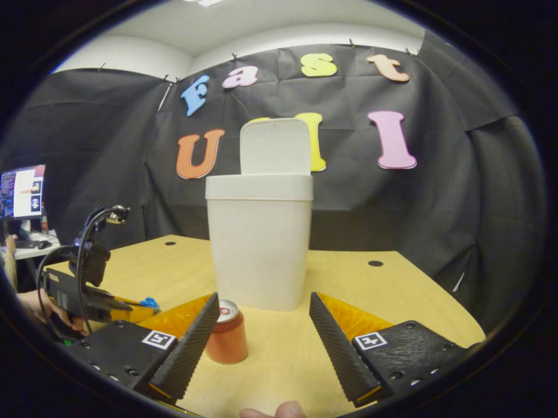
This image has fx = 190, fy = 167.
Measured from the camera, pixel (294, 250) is 30.5 cm away.
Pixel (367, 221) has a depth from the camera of 66.2 cm.
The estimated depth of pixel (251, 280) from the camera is 32.1 cm.
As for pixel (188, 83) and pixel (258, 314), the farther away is pixel (188, 83).
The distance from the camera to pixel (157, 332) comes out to 5.9 cm.
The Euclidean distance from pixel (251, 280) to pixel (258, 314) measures 8.4 cm.
